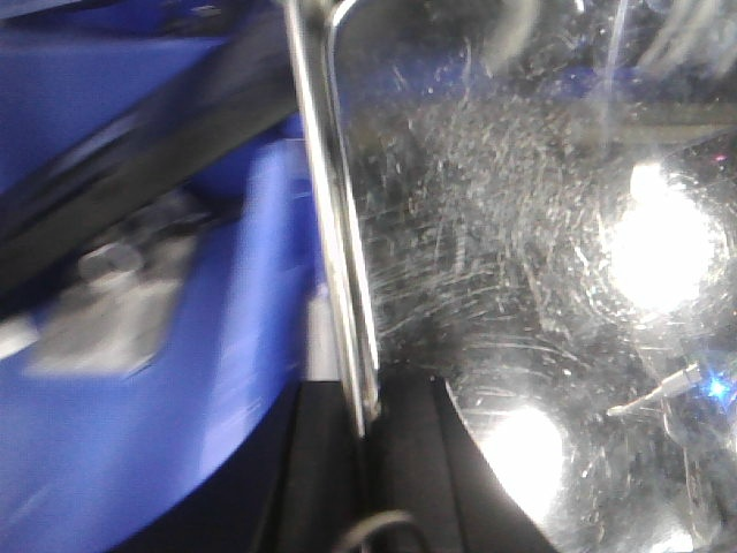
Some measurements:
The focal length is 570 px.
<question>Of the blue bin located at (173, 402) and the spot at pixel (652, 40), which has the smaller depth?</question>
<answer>the spot at pixel (652, 40)</answer>
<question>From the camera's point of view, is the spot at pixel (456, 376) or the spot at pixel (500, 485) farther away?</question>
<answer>The spot at pixel (456, 376) is further.</answer>
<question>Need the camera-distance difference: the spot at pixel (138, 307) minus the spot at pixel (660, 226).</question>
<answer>Estimated 10.4 inches.</answer>
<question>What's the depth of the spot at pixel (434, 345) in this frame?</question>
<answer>7.3 inches, roughly.</answer>
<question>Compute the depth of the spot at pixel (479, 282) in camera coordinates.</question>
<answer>Looks like 7.4 inches.</answer>
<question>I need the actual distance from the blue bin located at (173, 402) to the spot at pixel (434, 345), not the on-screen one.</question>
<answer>Somewhere around 11.9 inches.</answer>
